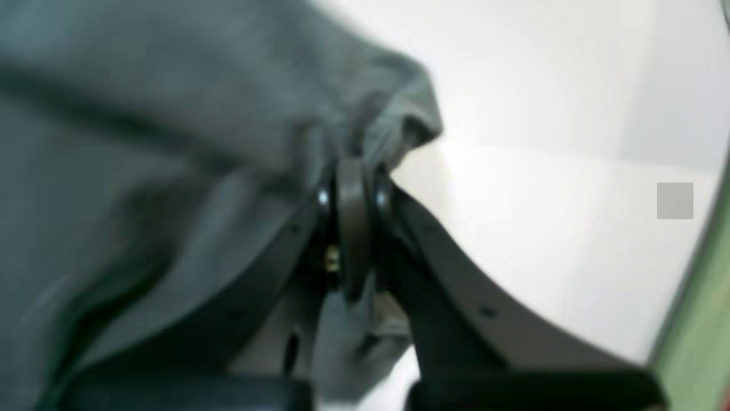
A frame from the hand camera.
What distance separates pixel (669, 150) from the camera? about 20.7cm
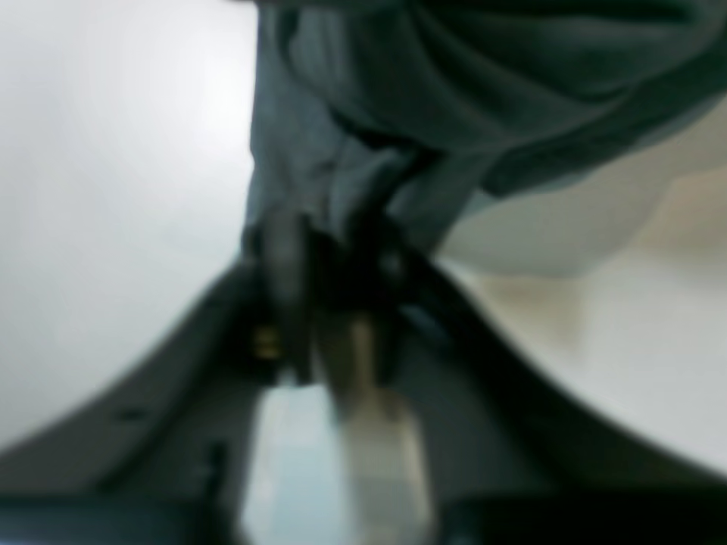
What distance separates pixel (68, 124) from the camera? about 15.0cm
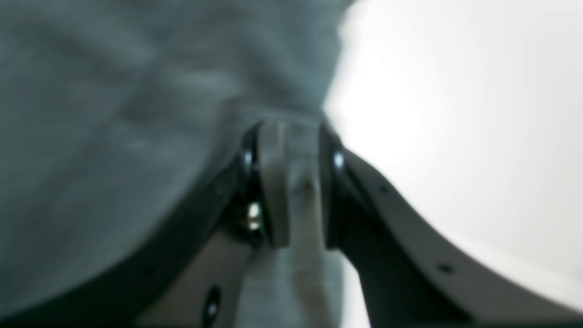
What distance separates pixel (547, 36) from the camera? about 19.7cm
